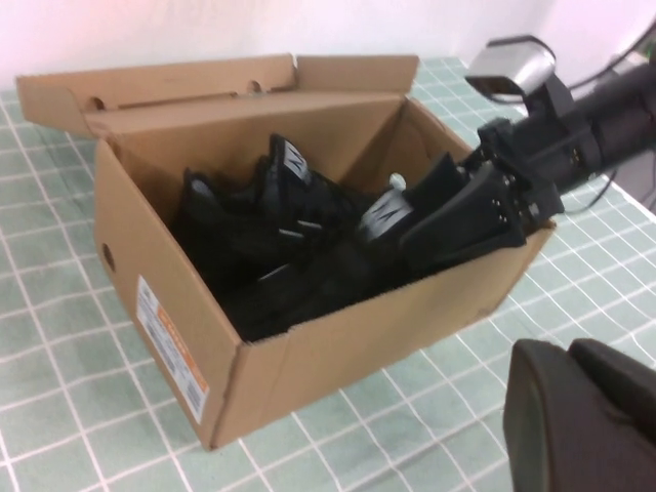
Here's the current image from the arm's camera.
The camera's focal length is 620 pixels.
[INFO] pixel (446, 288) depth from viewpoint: 0.46 m
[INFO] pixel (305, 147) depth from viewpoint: 0.57 m
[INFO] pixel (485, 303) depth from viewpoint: 0.54 m
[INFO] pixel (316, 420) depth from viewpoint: 0.46 m
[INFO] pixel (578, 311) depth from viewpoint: 0.63 m
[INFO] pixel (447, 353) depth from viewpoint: 0.54 m
